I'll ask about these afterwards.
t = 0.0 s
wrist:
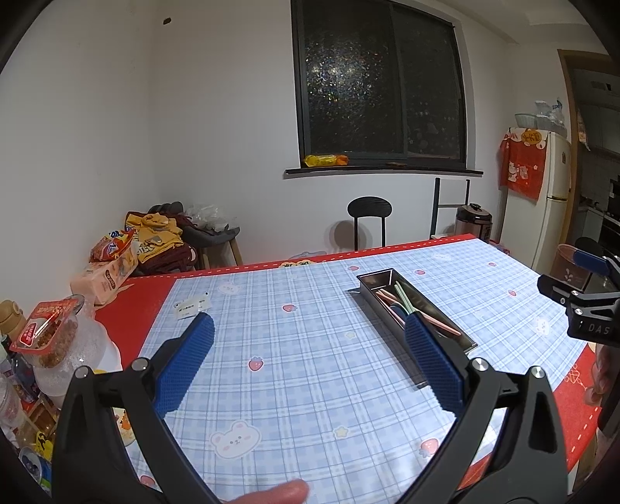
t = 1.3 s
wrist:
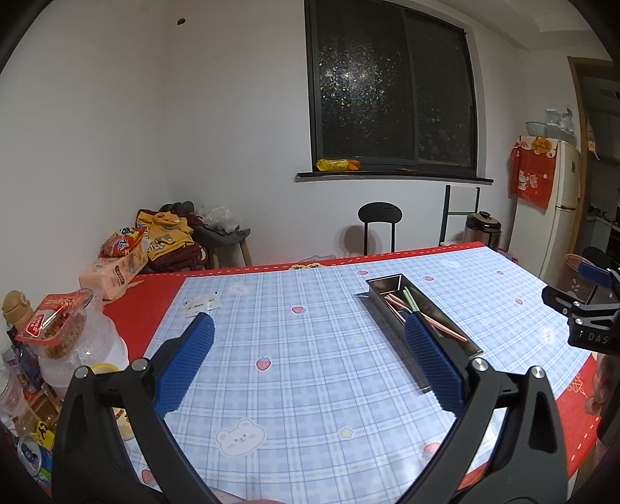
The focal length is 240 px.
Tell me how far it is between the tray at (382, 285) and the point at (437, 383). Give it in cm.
About 47.8cm
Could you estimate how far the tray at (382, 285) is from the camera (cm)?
About 53.2cm
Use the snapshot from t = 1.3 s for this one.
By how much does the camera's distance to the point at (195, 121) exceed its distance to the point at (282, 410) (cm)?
About 83.3cm
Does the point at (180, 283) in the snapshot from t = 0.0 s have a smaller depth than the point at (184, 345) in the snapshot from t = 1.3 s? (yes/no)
No
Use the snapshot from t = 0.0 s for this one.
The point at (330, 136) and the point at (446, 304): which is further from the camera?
The point at (330, 136)
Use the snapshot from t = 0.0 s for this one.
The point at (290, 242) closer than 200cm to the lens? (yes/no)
Yes
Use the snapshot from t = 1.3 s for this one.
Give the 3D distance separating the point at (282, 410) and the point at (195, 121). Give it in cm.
About 140.3cm
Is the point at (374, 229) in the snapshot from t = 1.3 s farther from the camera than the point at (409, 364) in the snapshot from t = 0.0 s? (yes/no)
Yes
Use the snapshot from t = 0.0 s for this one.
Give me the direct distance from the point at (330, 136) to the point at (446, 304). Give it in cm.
About 124.5cm
